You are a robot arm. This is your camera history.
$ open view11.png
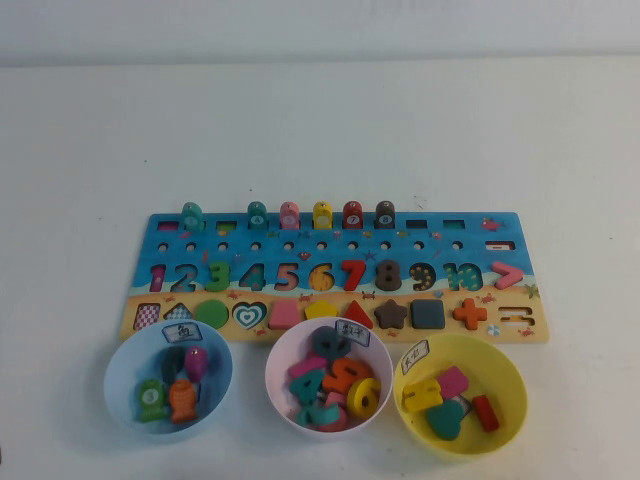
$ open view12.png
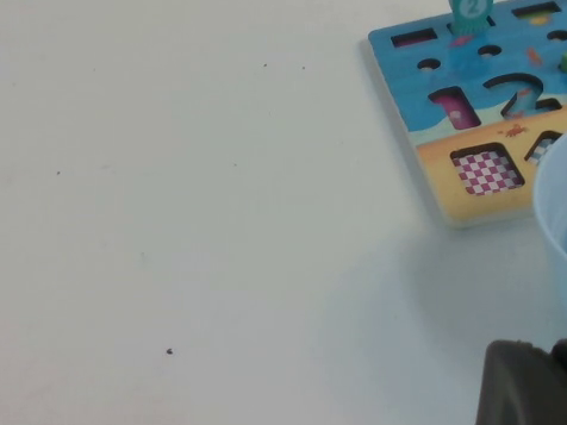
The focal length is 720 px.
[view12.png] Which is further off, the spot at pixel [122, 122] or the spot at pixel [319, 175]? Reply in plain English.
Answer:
That's the spot at pixel [122, 122].
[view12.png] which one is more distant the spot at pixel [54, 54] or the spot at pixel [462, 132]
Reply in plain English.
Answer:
The spot at pixel [54, 54] is further away.
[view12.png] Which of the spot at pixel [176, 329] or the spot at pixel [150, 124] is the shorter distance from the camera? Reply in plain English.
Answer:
It looks like the spot at pixel [176, 329] is nearer.
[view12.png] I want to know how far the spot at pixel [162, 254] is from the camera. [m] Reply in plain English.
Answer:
Depth: 0.347 metres.
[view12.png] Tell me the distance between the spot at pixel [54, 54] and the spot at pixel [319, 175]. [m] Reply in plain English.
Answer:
The distance is about 0.237 metres.
